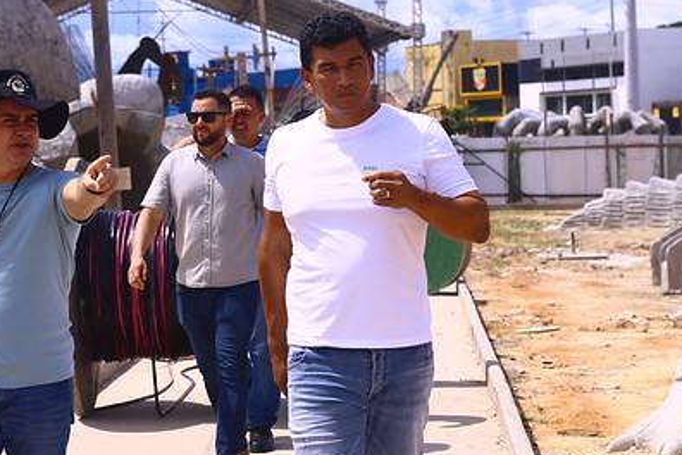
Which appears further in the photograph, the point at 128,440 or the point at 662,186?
the point at 662,186

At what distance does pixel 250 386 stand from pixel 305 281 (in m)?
4.28

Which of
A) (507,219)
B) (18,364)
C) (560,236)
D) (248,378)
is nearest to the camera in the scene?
(18,364)

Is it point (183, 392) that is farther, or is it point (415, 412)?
point (183, 392)

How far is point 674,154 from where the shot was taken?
40375 mm

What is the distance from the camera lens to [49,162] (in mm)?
22345

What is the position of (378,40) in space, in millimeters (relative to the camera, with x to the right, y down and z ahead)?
(1189, -6073, 46871)

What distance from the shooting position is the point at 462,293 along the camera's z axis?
17.1 meters

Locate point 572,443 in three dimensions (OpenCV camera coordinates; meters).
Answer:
(1.41, 1.32, 8.92)

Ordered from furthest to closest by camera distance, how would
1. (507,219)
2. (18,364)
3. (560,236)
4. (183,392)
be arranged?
(507,219), (560,236), (183,392), (18,364)

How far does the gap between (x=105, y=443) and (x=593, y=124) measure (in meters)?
36.3

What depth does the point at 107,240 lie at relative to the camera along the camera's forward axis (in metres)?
9.68

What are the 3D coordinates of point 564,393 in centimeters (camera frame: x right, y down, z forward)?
(168, 126, 1103)

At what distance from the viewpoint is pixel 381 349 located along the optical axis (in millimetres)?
4530

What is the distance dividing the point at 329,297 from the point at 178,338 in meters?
5.14

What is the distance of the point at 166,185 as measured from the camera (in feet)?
27.5

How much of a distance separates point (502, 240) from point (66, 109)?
82.5ft

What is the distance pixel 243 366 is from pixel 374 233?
349 cm

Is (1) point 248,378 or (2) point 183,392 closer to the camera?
(1) point 248,378

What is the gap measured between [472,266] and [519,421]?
15059mm

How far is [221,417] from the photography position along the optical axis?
775cm

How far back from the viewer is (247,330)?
7.95 metres

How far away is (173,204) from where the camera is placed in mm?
8367
